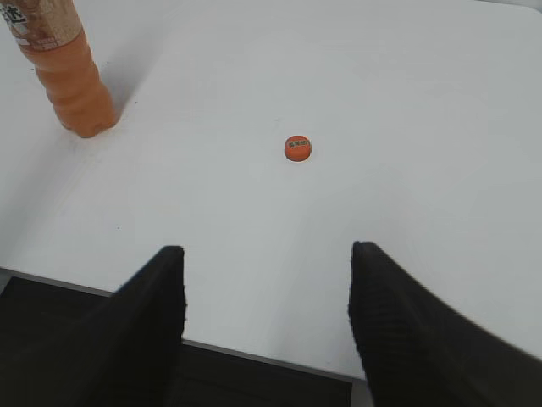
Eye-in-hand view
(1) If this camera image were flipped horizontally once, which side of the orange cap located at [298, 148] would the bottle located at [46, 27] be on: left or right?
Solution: right
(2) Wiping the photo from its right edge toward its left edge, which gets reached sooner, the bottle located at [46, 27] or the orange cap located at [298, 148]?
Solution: the orange cap
